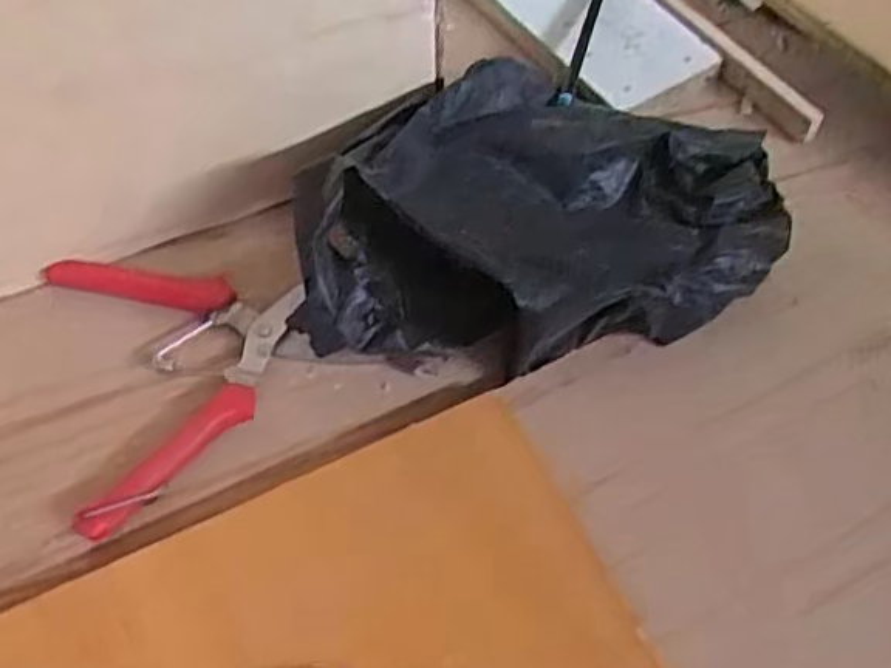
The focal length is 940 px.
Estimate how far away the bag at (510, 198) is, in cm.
47.0
